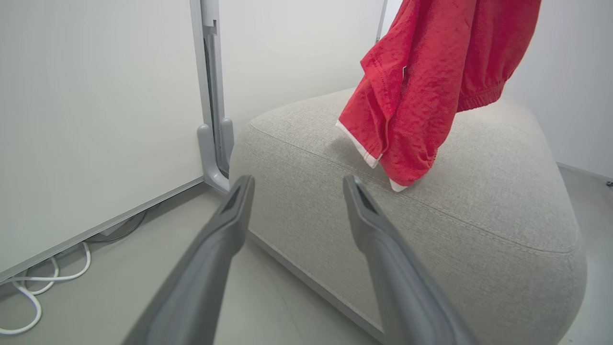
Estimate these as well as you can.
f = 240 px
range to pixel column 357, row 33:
112.1 cm
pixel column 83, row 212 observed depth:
47.2 cm
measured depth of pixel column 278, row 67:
79.6 cm
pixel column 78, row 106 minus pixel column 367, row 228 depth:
33.3 cm
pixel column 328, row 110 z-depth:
45.2 cm
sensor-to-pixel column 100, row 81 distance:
42.1 cm
